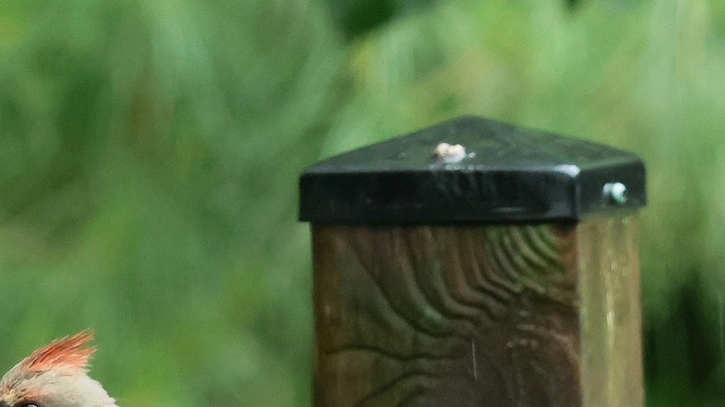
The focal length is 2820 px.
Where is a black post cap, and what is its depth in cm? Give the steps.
Position in the image: (472, 177)
Edge pixels: (299, 184), (643, 170)
Size in pixels = √((643 - 299)² + (184 - 170)²) = 344 px
Real size ≈ 11.5 cm
Depth = focal length · real size / size in pixels = 2820 · 11.5 / 344 = 94.3 cm
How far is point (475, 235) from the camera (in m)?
0.94
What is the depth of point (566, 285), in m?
0.93
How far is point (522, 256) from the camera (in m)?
0.93
